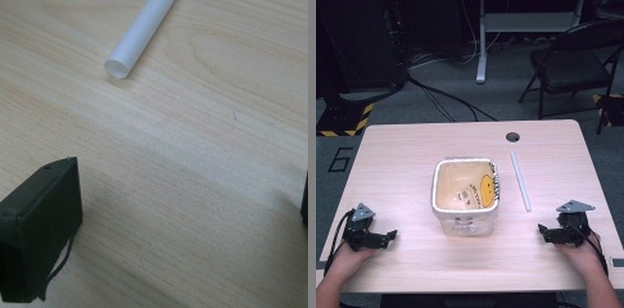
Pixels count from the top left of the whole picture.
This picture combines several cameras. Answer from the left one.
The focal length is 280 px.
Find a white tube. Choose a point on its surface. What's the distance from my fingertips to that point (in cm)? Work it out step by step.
Where the fingertips would meet: at (188, 170), depth ≈ 11.2 cm
White tube: at (139, 35), depth ≈ 13.4 cm
Forward = object depth - fingertip depth = 13.4 - 11.2 = 2.2 cm
Right of the fingertips ≈ -2.2 cm
Down from the fingertips ≈ -6.4 cm
Distance = √(forward² + right² + down²) = √(2.2² + (-2.2)² + (-6.4)²) = 7.1 cm
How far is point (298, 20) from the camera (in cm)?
15.4
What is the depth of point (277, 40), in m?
0.146
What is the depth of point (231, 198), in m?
0.105
